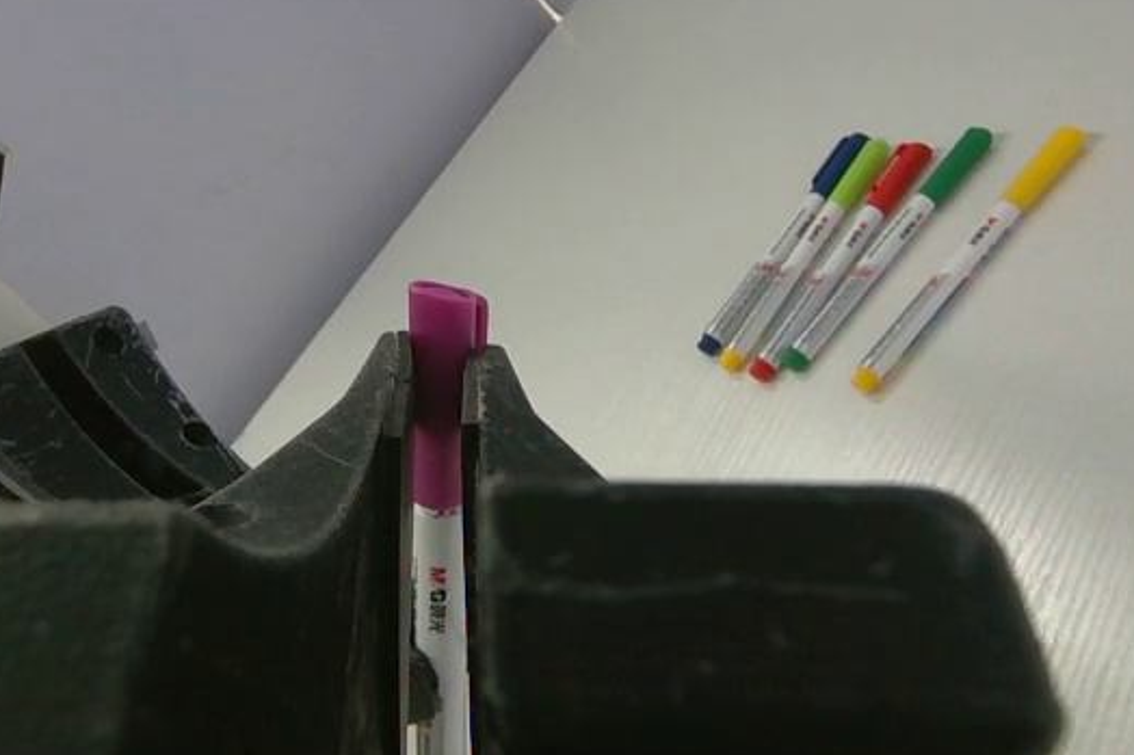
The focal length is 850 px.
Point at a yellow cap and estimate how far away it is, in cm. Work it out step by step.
Pixel: (1063, 148)
Opposite edges: (1012, 204), (1079, 130)
Size in the image = √((1079 - 1012)² + (204 - 130)²) = 100 px
Physical size ≈ 4.1 cm
Distance = focal length · physical size / size in the image = 850 · 4.1 / 100 = 34.8 cm
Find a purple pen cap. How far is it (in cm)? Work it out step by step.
Pixel: (449, 316)
Opposite edges: (449, 286), (449, 509)
Size in the image = 509 - 286 = 223 px
Physical size ≈ 3.6 cm
Distance = focal length · physical size / size in the image = 850 · 3.6 / 223 = 13.7 cm
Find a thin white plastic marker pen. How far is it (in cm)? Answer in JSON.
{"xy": [875, 152], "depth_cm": 42.6}
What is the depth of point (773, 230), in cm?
45.2
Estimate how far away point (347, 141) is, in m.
0.85
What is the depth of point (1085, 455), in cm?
27.5
